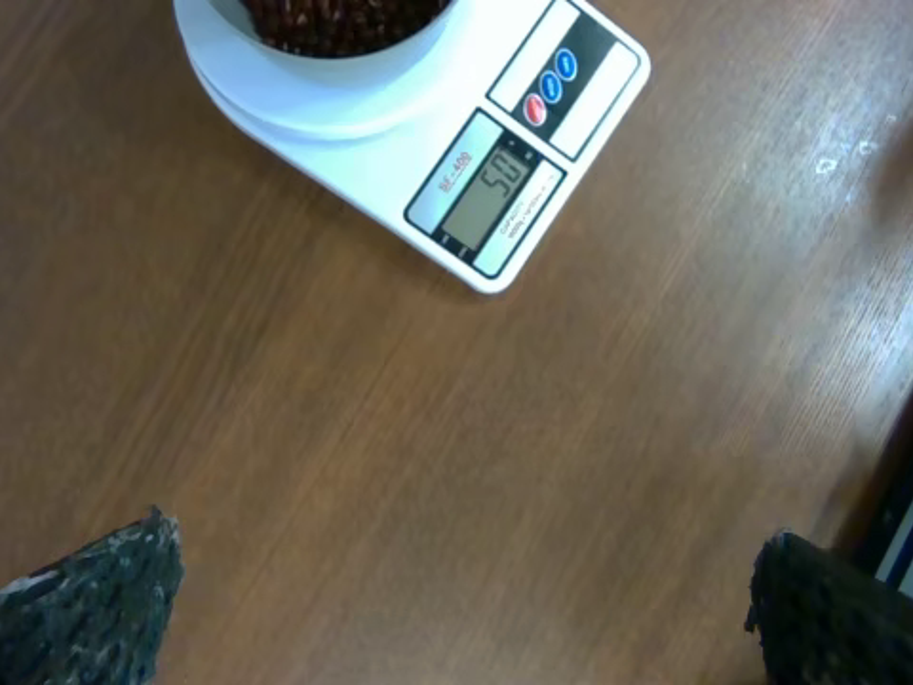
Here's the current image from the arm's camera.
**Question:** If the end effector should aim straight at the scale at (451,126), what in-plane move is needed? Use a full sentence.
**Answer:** To center the scale on the tool axis, the gripper moves 1.2 cm left and 3.4 cm up.

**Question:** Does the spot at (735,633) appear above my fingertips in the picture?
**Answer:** No.

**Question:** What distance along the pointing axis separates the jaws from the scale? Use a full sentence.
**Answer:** Along the tool axis, the scale sits beyond the tool tip by 24.9 cm.

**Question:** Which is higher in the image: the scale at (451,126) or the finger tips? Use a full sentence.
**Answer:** The scale at (451,126) is higher in the image.

